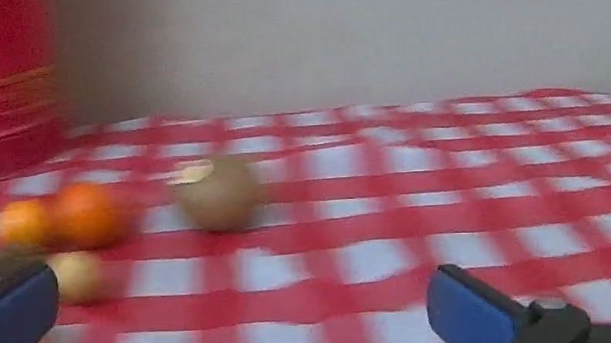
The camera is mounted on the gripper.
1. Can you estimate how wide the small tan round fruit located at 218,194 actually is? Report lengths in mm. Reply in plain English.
Measured across, the small tan round fruit located at 218,194 comes to 48 millimetres.
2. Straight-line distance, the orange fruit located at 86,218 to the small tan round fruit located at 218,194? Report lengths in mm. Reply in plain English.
The orange fruit located at 86,218 and the small tan round fruit located at 218,194 are 75 millimetres apart.
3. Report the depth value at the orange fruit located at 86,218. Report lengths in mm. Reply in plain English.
The orange fruit located at 86,218 appears at a camera distance of 308 millimetres.
